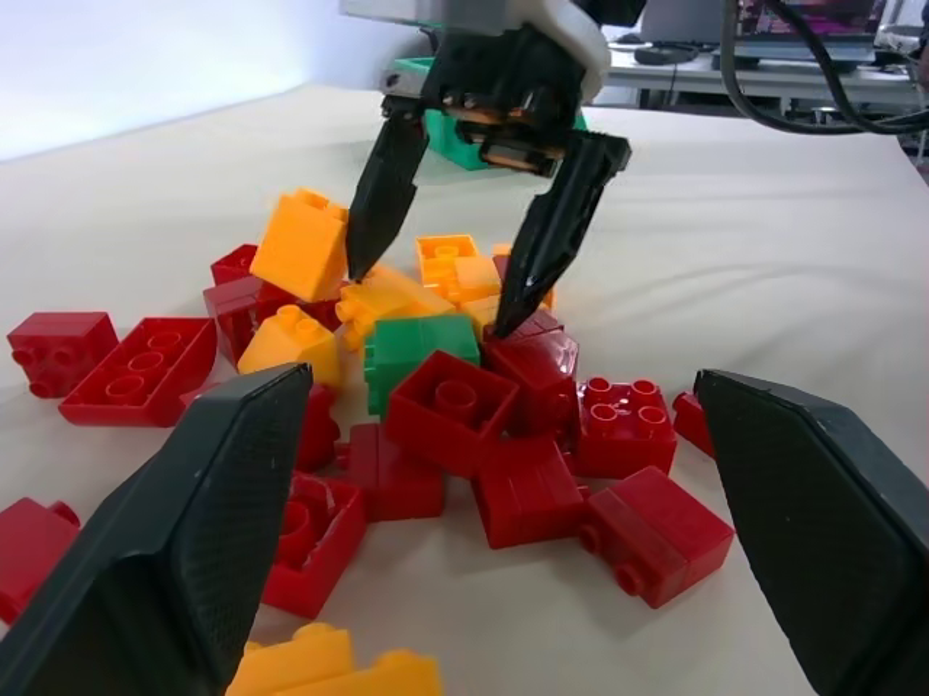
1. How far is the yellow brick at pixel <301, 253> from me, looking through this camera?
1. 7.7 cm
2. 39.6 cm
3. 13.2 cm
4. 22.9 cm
4
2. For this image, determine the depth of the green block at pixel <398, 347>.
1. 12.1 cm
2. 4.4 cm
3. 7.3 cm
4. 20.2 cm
4
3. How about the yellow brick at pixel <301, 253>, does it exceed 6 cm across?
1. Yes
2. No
2
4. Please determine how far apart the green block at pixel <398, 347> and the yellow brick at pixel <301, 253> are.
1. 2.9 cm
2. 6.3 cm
2
